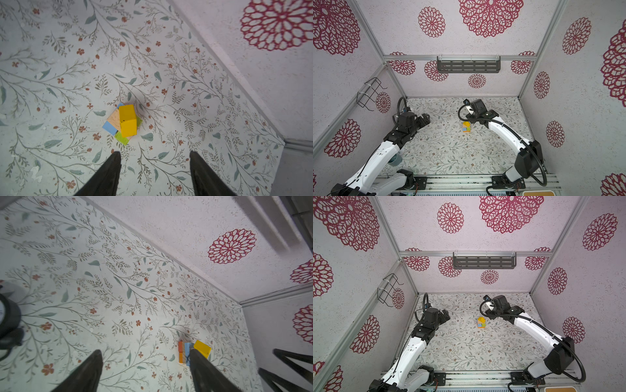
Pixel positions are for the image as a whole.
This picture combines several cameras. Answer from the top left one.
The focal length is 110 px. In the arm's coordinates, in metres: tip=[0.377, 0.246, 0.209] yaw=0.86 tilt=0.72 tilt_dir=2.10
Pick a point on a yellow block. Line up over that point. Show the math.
Yellow block: pixel (127, 121)
Going straight down, the gripper lands at: (133, 133)
Gap right in the image: about -0.020 m
Gap up in the image: about 0.029 m
Image right, in the arm's axes = (cos(yaw), sin(yaw)) = (cos(0.86), sin(0.86)) = (0.652, 0.758)
Image up, in the arm's axes = (-sin(yaw), cos(yaw)) = (-0.758, 0.652)
Move = gap right * image right + gap up * image up = -0.020 * (0.652, 0.758) + 0.029 * (-0.758, 0.652) = (-0.035, 0.004) m
New position = tip + move = (0.377, 0.246) + (-0.035, 0.004) = (0.342, 0.250) m
Length of the move = sqrt((-0.035)^2 + 0.004^2) = 0.035 m
Lined up already (within 0.02 m)? 0.035 >= 0.02, so no
